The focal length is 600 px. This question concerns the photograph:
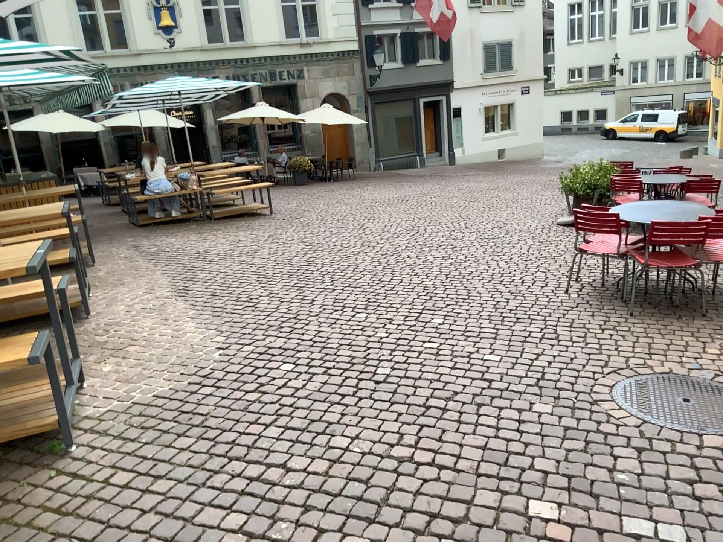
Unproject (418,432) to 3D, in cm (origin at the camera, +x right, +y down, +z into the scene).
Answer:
(31, 79, 294)

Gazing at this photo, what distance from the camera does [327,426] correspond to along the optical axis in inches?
119

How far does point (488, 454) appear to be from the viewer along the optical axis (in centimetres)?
273

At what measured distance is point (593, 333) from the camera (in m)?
4.26

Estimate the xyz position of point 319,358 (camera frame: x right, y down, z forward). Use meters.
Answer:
(-0.24, 0.57, 3.94)

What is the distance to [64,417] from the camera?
3.02m

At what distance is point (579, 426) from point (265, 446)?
5.04 ft

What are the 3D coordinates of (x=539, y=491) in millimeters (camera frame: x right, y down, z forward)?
(751, 898, 2447)

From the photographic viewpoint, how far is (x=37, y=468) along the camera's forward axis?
2803mm

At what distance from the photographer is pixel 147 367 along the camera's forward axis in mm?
3912

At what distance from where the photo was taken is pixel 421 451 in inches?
109

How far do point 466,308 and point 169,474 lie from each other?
2.90 meters

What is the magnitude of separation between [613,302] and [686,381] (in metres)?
1.52

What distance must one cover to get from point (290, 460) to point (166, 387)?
1.21m

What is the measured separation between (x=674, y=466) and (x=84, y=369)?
3.37m

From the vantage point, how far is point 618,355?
3.85 m

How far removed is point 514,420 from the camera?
303 cm
